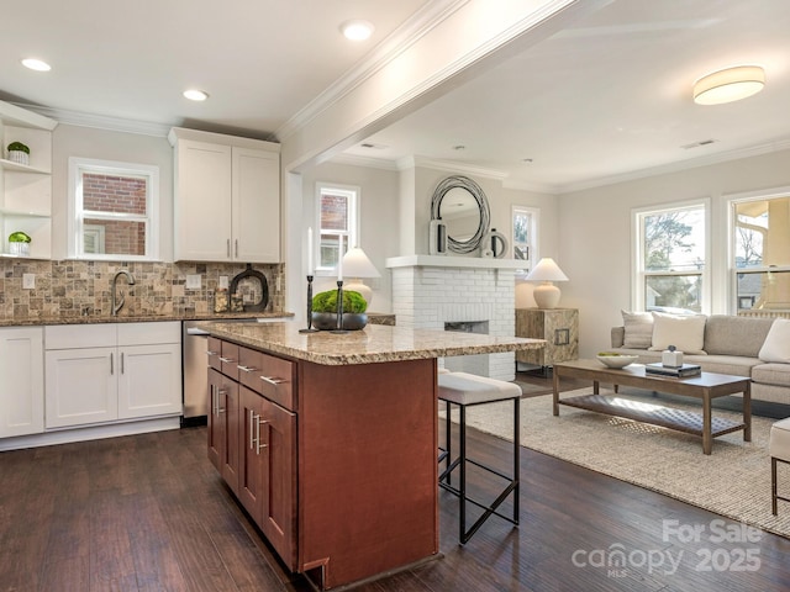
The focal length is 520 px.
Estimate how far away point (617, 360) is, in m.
4.031
